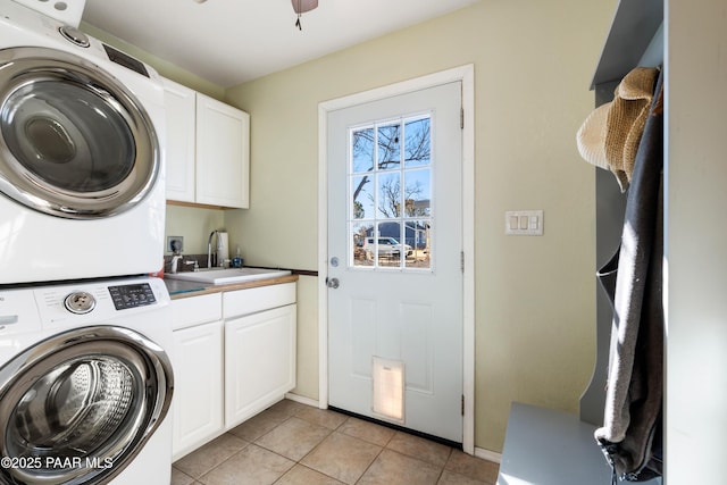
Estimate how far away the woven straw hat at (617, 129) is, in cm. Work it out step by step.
Edges: (659, 69), (619, 187)
True size ≈ 31.7 cm
Apparent size = √((659 - 619)² + (187 - 69)²) = 125 px
Focal length ≈ 320 px
Distance = focal length · true size / apparent size = 320 · 31.7 / 125 = 81.2 cm
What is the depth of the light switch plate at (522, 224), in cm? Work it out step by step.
Edges: (505, 222), (543, 222)
True size ≈ 19.1 cm
Apparent size = 543 - 505 = 38 px
Distance = focal length · true size / apparent size = 320 · 19.1 / 38 = 160.8 cm
